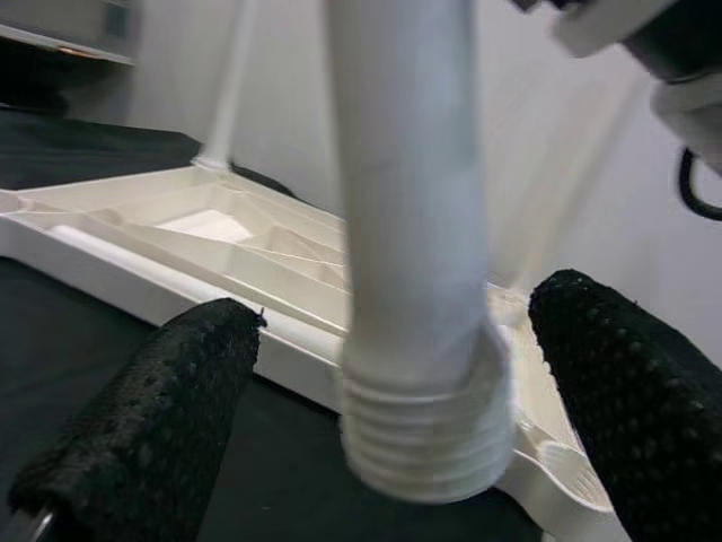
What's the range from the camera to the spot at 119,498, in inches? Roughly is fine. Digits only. 2
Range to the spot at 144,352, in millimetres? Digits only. 73
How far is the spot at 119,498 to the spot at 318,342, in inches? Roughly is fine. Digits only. 11
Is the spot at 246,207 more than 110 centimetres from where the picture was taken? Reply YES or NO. NO
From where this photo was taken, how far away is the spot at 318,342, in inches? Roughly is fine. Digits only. 13
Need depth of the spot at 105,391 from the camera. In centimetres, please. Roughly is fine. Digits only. 6
